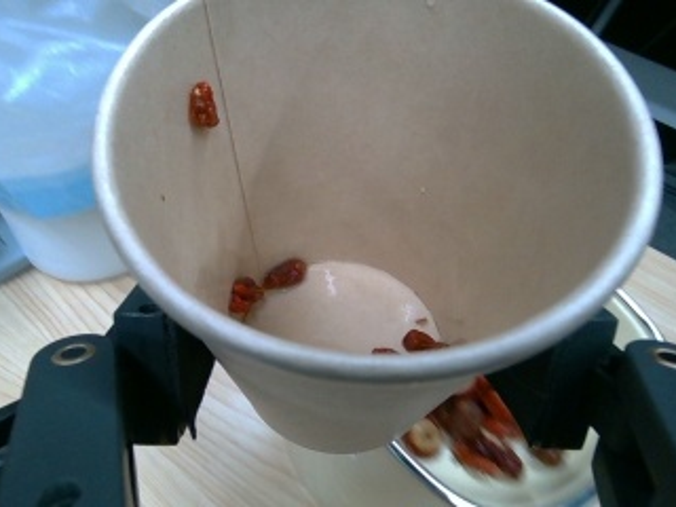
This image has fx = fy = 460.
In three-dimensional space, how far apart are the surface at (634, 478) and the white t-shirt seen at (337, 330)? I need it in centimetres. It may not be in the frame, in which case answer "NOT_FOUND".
NOT_FOUND
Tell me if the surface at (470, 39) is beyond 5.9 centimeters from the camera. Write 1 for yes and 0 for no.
1
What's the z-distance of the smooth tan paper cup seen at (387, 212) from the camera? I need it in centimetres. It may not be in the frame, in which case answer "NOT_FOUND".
Around 13.2 centimeters.
